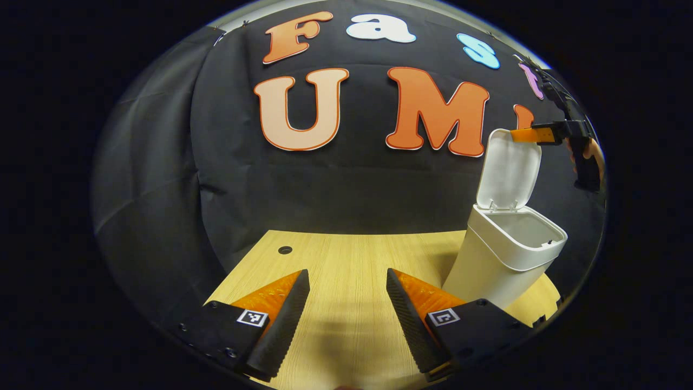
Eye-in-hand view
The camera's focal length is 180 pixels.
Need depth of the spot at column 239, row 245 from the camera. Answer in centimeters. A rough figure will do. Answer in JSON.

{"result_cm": 57}

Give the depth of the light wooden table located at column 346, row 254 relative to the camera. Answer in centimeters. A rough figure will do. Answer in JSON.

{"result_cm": 54}

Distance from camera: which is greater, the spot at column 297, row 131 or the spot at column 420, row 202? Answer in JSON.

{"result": "spot at column 420, row 202"}

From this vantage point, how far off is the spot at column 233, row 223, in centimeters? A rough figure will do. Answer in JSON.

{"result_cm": 55}

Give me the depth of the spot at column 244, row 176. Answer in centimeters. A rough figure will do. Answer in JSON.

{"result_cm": 51}

